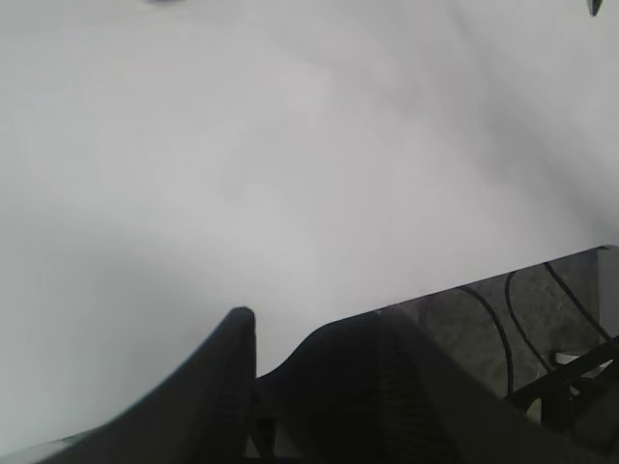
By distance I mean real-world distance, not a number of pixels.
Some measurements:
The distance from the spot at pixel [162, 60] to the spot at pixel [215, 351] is 267 millimetres.
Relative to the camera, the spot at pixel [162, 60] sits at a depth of 314 millimetres.
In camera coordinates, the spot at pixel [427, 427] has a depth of 78 millimetres.
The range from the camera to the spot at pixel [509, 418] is 71 millimetres.
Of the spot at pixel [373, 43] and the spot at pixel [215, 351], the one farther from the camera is the spot at pixel [373, 43].
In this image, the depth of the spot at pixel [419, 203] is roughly 382 millimetres.
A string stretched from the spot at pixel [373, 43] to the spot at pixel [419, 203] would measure 130 millimetres.
